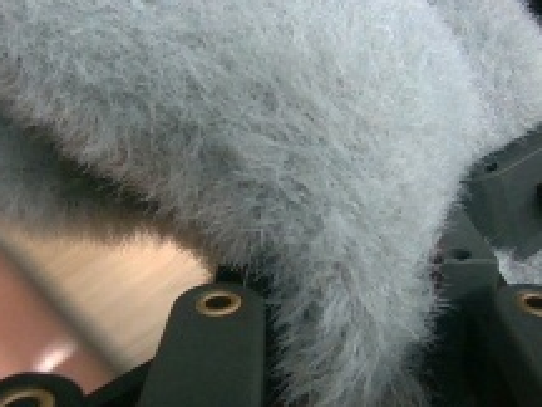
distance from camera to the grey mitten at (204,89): 8 centimeters
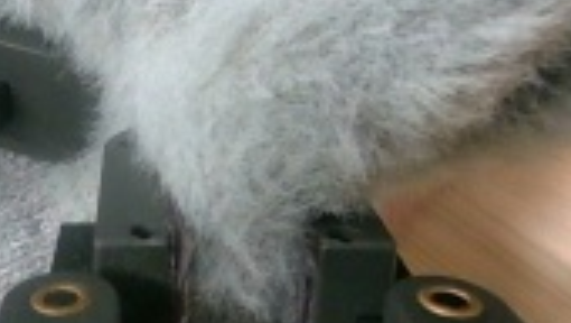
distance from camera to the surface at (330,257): 8 centimeters
